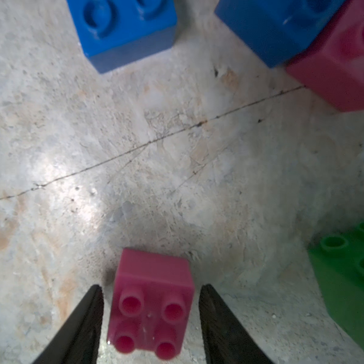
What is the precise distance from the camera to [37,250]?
0.09m

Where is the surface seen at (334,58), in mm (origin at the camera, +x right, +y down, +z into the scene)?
(48, -37, 74)

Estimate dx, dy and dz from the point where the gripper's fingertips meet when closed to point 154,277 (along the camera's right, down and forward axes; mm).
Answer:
(4, -13, -11)

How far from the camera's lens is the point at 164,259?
95 mm

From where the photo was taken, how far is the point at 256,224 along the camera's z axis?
104 mm

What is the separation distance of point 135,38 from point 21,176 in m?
0.07

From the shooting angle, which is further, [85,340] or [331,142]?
[331,142]

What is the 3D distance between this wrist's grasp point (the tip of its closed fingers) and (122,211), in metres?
0.04

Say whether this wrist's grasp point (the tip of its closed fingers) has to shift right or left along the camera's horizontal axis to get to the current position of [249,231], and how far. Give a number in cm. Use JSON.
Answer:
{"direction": "right", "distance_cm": 4.7}

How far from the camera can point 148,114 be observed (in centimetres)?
8.6

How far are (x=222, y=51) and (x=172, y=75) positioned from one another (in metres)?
0.02

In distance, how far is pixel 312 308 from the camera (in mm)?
117

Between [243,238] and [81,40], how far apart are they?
10.1cm

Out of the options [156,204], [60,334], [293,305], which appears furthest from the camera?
[293,305]

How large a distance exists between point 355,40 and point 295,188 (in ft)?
0.17

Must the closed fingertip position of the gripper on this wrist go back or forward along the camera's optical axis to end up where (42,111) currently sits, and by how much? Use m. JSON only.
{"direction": "back", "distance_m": 0.017}

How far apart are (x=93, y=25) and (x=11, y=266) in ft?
0.34

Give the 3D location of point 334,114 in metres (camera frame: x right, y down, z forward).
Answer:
(0.063, -0.027, 0.098)

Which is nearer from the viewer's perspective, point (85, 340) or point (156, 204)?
point (85, 340)

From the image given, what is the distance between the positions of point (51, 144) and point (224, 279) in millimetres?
101

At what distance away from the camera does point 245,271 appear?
10.7cm

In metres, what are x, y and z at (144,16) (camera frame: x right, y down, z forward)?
(-0.012, -0.048, 0.063)

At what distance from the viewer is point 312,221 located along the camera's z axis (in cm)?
10.7

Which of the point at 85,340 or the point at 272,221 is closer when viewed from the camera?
the point at 85,340

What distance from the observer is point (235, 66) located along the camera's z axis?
0.291ft

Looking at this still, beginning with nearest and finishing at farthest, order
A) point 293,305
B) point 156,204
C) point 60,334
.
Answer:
1. point 60,334
2. point 156,204
3. point 293,305

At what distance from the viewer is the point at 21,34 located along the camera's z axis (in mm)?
71
